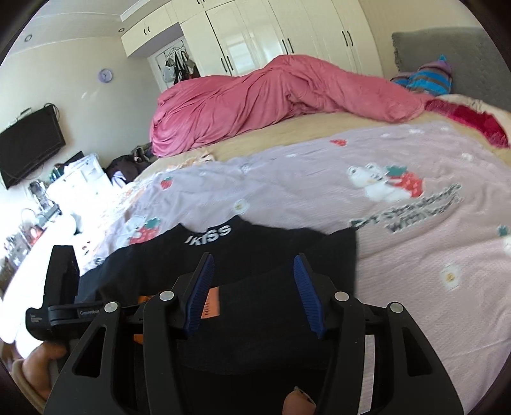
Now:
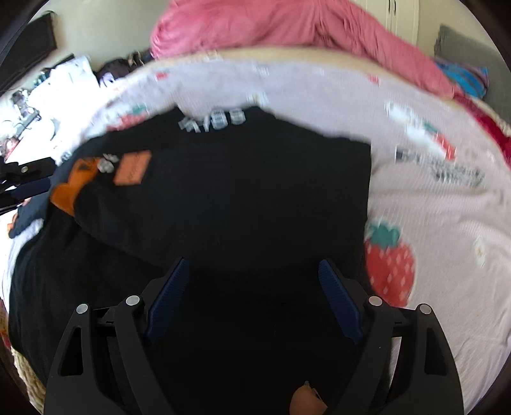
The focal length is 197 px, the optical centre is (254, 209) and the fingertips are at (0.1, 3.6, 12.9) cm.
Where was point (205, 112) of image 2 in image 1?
[202, 227]
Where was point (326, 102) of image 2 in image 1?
[295, 193]
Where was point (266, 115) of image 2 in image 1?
[245, 222]
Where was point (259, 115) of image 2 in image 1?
[240, 223]
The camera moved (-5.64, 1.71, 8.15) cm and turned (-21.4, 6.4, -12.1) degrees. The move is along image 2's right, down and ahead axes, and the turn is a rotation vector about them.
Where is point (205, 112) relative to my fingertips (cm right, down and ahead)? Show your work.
Match in image 1: (202, 227)
Lens distortion: too large to triangulate
Depth by eye ~ 25.9 cm
Right of the camera ~ -7.3 cm
Down from the camera ~ -14.4 cm
Offset = (right, down, depth) - fingertips = (-7.3, -14.4, 25.9) - (0.1, 3.6, 12.9) = (-7.4, -18.0, 13.0) cm
Would closing now pinch that exact spot? no
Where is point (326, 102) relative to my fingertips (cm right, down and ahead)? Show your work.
Match in image 1: (295, 193)
Lens distortion: too large to triangulate
Depth by eye ~ 25.8 cm
Right of the camera ~ 11.3 cm
Down from the camera ~ -16.8 cm
Offset = (right, down, depth) - fingertips = (11.3, -16.8, 25.8) - (0.1, 3.6, 12.9) = (11.2, -20.4, 12.9) cm
Would closing now pinch that exact spot? no
